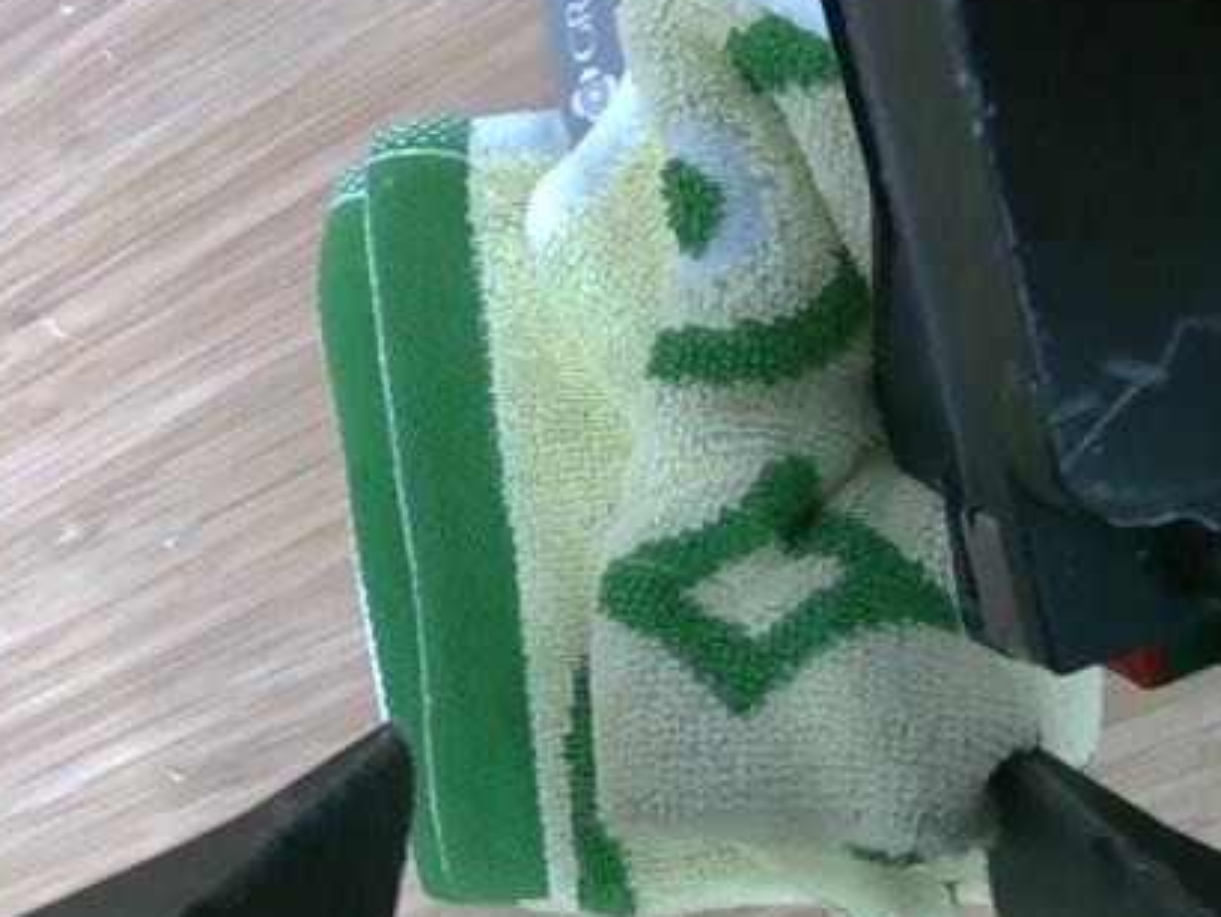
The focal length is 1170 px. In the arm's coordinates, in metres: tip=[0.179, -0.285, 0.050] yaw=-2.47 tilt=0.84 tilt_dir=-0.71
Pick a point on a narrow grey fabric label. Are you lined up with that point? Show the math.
Narrow grey fabric label: pixel (570, 34)
Spot straight below the gripper: (703, 771)
Error right in the image ≈ -0.029 m
Error up in the image ≈ 0.108 m
Image right, in the arm's axes = (cos(yaw), sin(yaw)) = (cos(-2.47), sin(-2.47)) = (-0.783, -0.622)
Image up, in the arm's axes = (-sin(yaw), cos(yaw)) = (0.622, -0.783)
Move = error right × image right + error up × image up = -0.029 × (-0.783, -0.622) + 0.108 × (0.622, -0.783) = (0.090, -0.067) m
Target = tip + move = (0.179, -0.285) + (0.090, -0.067) = (0.269, -0.352) m
Distance to move = √(0.090² + (-0.067)²) = 0.112 m
Lined up (within 0.02 m)? 0.112 ≥ 0.02, so no
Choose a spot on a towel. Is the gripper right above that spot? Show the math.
Towel: pixel (683, 680)
Spot straight below the gripper: (703, 771)
Error right in the image ≈ -0.001 m
Error up in the image ≈ 0.012 m
Image right, in the arm's axes = (cos(yaw), sin(yaw)) = (cos(-2.47), sin(-2.47)) = (-0.783, -0.622)
Image up, in the arm's axes = (-sin(yaw), cos(yaw)) = (0.622, -0.783)
Move = error right × image right + error up × image up = -0.001 × (-0.783, -0.622) + 0.012 × (0.622, -0.783) = (0.008, -0.009) m
Target = tip + move = (0.179, -0.285) + (0.008, -0.009) = (0.187, -0.294) m
Distance to move = √(0.008² + (-0.009)²) = 0.012 m
Lined up (within 0.02 m)? 0.012 < 0.02, so yes
